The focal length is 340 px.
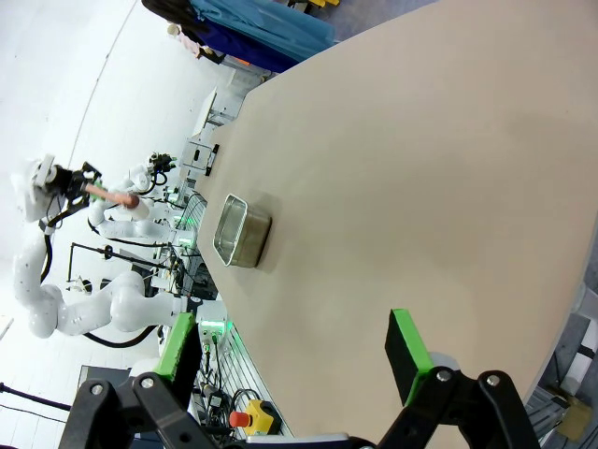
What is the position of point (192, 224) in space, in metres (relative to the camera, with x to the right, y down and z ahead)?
(-0.845, -0.055, 2.560)

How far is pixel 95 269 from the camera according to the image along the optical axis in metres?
4.299

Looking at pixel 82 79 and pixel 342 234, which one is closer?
pixel 342 234

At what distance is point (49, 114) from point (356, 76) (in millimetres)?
5104

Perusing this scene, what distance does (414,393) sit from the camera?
9.6 centimetres

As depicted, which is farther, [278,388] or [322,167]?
[322,167]

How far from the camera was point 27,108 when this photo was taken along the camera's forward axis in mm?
3508

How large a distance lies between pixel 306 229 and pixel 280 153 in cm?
24.4

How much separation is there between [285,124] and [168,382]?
68.0cm

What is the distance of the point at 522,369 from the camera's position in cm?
18.4

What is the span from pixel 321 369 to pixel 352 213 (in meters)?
0.194

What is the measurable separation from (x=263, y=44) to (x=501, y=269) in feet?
7.967

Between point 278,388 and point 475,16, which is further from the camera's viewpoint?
point 278,388

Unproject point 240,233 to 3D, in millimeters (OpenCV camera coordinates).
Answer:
(-106, 4, 596)

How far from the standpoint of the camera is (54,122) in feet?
12.437

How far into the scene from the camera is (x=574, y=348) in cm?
69.8

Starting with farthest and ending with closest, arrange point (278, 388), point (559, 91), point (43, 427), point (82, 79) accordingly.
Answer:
point (82, 79) → point (43, 427) → point (278, 388) → point (559, 91)

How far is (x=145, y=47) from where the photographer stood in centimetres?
424.1

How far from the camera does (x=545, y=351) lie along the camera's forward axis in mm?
174

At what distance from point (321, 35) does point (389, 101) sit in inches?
76.55

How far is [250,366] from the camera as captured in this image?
886mm

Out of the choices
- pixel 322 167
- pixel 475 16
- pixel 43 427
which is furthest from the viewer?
pixel 43 427

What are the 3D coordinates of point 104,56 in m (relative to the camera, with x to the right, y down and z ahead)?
(-2.904, -2.583, 3.960)
